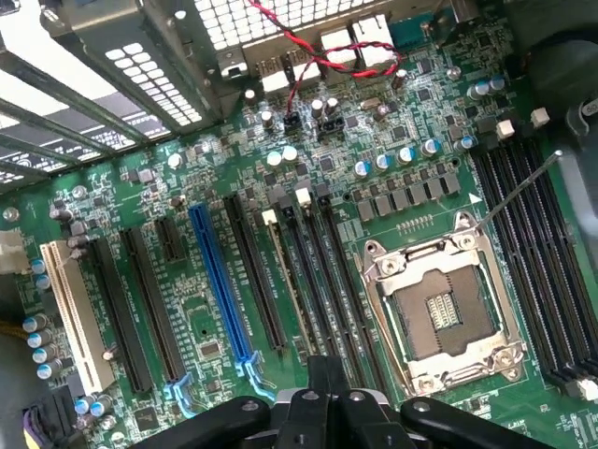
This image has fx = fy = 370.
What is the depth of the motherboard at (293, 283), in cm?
21.1
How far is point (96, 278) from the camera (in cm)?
20.3
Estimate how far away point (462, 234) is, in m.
0.21
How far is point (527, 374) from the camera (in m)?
0.21
